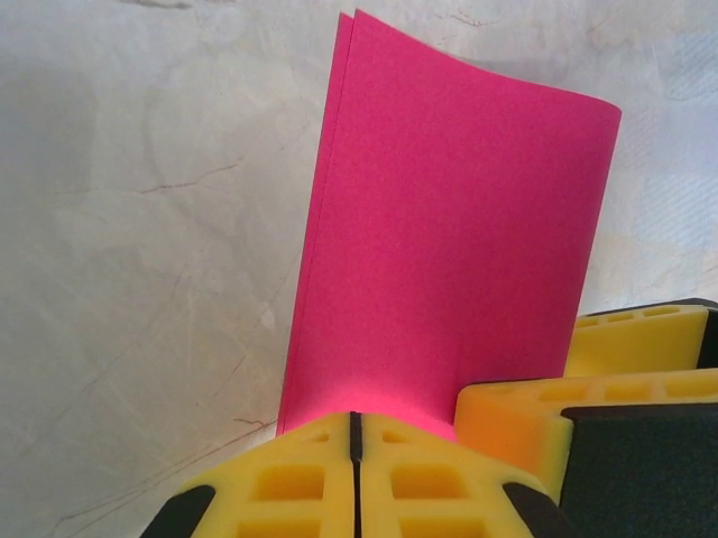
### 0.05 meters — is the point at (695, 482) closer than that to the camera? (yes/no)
No.

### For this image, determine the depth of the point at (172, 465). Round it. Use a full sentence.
Relative to the camera, the point at (172, 465) sits at a depth of 0.08 meters.

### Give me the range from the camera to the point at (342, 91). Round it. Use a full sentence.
The camera sees the point at (342, 91) at a depth of 0.09 meters.

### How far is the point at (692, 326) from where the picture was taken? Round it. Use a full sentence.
From the lens, the point at (692, 326) is about 0.13 meters away.

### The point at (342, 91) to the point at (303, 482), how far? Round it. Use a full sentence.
The estimated distance from the point at (303, 482) to the point at (342, 91) is 0.07 meters.

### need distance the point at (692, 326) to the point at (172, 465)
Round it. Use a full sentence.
The distance of the point at (692, 326) from the point at (172, 465) is about 0.15 meters.

